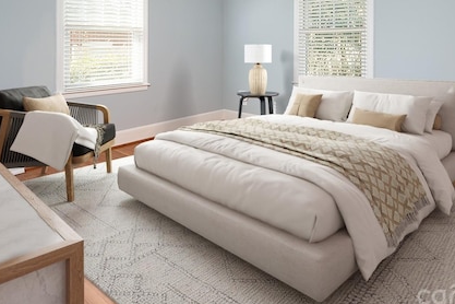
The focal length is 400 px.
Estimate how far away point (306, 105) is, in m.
3.855
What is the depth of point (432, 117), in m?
3.371
